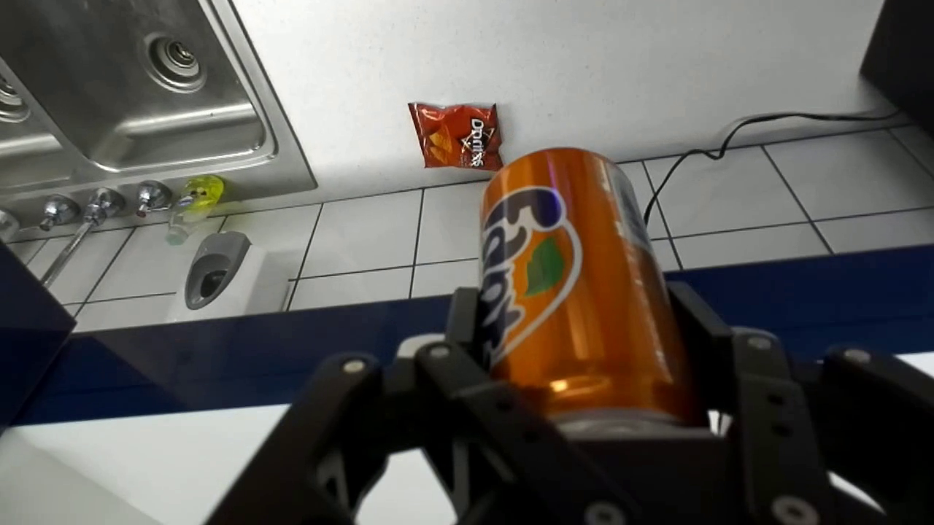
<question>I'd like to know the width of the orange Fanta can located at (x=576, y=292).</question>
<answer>Approx. 5.2 centimetres.</answer>
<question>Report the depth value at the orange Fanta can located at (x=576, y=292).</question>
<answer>Approx. 13.4 centimetres.</answer>
